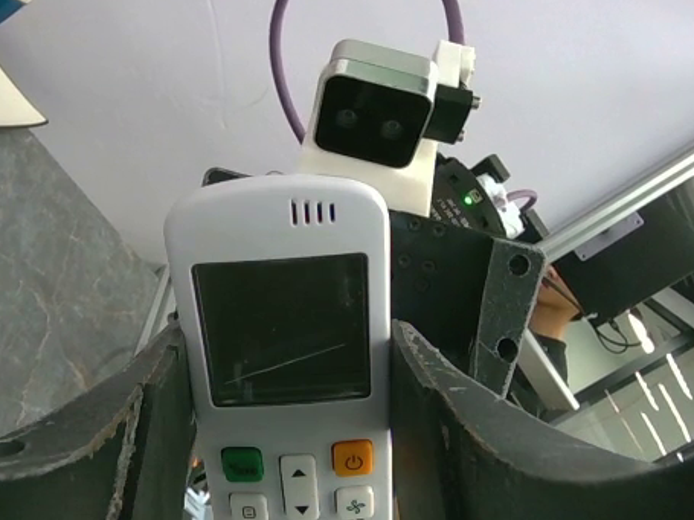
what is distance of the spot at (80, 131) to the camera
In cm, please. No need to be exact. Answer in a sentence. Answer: In this image, the depth of the spot at (80, 131) is roughly 72 centimeters.
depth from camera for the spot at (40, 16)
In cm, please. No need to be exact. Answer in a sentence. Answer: The range from the camera to the spot at (40, 16) is 67 centimeters.
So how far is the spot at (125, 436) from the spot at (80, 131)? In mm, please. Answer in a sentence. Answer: In the real scene, the spot at (125, 436) and the spot at (80, 131) are separated by 734 millimeters, point to point.
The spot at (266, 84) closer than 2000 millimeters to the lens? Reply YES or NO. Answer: YES
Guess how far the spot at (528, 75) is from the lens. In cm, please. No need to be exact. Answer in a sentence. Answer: From where the picture was taken, the spot at (528, 75) is about 80 centimeters away.
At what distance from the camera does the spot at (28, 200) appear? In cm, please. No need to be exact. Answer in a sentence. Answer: Measured from the camera, the spot at (28, 200) is 59 centimeters away.
